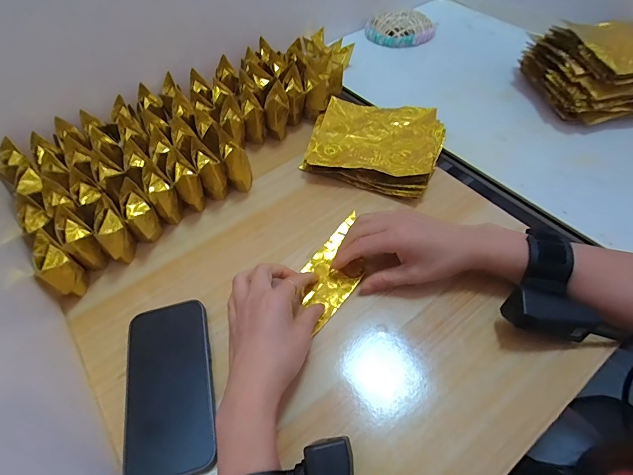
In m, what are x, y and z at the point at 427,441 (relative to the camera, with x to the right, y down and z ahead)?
(0.088, 0.161, 0.284)

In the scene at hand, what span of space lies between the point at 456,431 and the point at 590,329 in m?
0.14

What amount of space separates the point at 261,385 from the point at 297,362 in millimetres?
36

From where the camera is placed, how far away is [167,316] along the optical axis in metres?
0.35

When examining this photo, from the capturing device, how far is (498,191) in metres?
0.44

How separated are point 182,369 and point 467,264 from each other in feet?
0.91

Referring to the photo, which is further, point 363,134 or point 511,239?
point 363,134

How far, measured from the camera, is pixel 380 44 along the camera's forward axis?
663 millimetres

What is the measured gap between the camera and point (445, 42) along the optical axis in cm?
66.1

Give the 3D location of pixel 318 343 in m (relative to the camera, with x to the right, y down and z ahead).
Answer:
(0.002, 0.100, 0.340)

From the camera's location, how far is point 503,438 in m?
0.28

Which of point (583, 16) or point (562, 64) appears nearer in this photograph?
point (562, 64)

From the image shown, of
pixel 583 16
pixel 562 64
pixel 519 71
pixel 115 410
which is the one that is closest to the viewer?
pixel 115 410

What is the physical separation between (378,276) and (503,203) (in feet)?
0.68

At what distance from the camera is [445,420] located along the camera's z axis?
0.29m

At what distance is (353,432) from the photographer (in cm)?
29.1

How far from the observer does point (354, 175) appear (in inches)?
17.68

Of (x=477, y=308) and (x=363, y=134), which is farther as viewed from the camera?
(x=363, y=134)

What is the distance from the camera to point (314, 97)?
0.50 metres

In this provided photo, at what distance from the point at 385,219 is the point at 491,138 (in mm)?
239

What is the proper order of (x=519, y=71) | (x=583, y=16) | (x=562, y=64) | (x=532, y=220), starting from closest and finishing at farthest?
(x=532, y=220), (x=562, y=64), (x=519, y=71), (x=583, y=16)

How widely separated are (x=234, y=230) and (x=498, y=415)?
0.32 m

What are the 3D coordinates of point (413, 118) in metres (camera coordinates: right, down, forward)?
(0.133, -0.163, 0.492)
